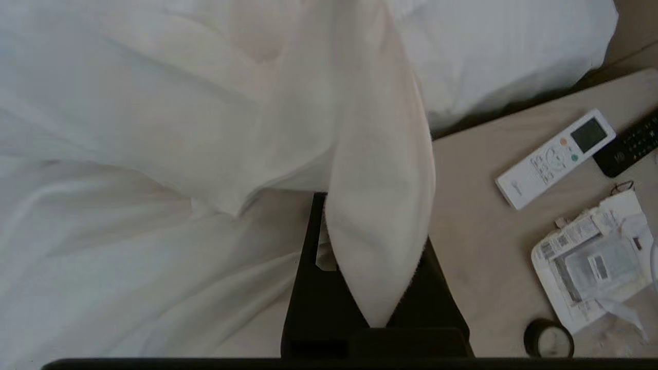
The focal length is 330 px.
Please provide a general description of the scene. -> White bedding fills much of the view, and a pointed fold of it hangs over a black gripper at the bottom centre. To the right, a beige surface holds a white remote control, a black remote control, a package with printed labels and a dark ring-shaped roll.
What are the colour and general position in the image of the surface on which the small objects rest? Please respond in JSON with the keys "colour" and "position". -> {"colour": "beige", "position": "right side"}
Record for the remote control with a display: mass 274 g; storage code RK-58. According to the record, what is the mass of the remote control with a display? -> The recorded mass of the remote control is 274 g.
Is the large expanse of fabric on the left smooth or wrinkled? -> The fabric on the left is wrinkled, with visible folds.
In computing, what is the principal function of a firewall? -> A firewall monitors network traffic and permits or blocks it according to security rules.
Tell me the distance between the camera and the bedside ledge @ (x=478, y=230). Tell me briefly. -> Around 45.2 cm.
